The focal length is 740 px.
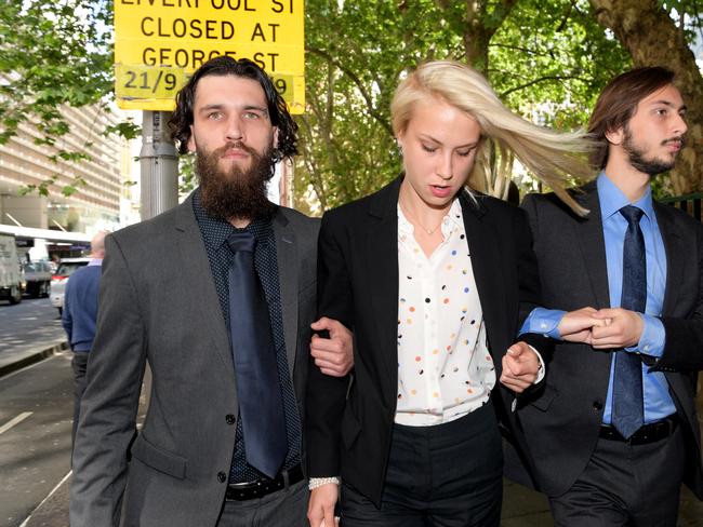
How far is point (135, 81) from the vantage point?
4.14 m

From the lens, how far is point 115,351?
204 cm

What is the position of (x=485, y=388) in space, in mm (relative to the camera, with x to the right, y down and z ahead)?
(415, 388, 2287)

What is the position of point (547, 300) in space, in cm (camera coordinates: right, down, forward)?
(69, 13, 258)

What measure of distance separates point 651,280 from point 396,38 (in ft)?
46.9

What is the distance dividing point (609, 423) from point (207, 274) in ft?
4.66

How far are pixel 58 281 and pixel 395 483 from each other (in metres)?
24.5

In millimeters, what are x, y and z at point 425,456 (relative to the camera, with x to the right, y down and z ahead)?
(217, 567, 2162)

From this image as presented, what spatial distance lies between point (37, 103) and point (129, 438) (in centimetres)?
907

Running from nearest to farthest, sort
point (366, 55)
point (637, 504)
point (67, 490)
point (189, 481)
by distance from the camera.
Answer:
point (189, 481) → point (637, 504) → point (67, 490) → point (366, 55)

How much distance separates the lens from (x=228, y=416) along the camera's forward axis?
202 cm

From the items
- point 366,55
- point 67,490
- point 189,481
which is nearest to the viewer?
point 189,481

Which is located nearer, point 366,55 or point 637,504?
point 637,504

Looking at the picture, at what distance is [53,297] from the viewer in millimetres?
24781

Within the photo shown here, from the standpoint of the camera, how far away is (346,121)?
24641 mm

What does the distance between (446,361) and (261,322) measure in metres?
0.57

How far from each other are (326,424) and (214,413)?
13.6 inches

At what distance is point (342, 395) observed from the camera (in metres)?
2.22

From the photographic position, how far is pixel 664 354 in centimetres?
230

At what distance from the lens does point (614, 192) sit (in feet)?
8.63

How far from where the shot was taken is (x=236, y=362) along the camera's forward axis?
6.70 ft

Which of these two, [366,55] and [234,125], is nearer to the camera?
[234,125]
